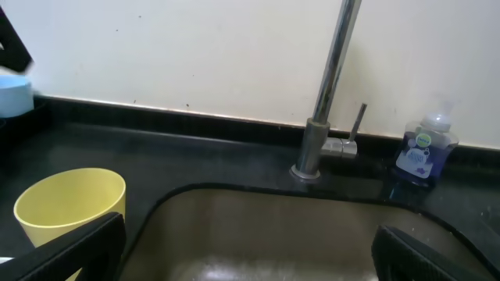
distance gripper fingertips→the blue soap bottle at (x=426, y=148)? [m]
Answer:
0.448 meters
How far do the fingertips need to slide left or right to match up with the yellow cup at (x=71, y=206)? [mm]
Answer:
183 millimeters to the left
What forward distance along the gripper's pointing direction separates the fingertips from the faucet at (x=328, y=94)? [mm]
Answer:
311 millimeters
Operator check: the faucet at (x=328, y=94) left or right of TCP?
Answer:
right
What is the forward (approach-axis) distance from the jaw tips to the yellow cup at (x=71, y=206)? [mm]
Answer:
95 millimeters
